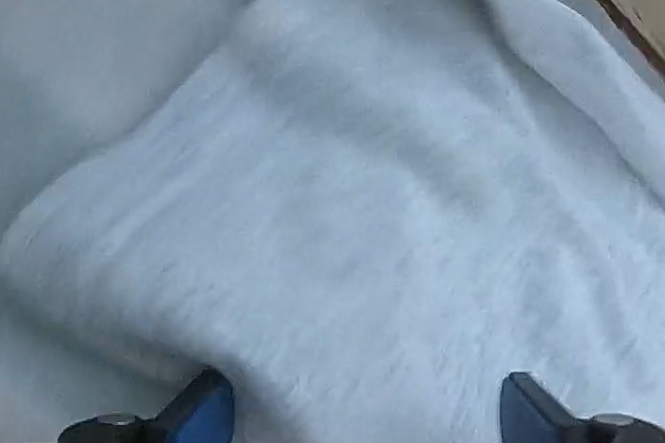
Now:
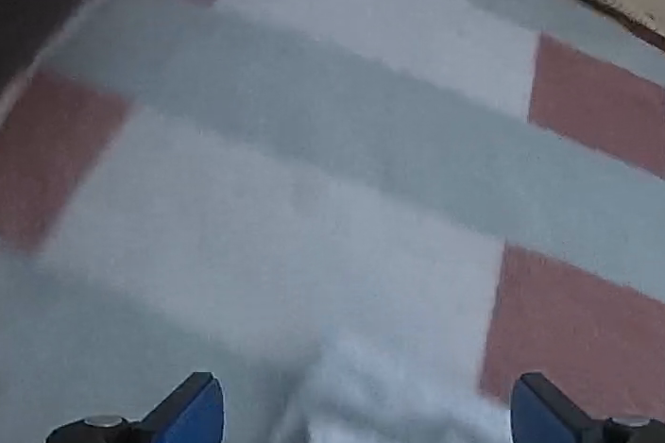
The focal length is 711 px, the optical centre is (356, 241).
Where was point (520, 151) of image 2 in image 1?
[467, 67]
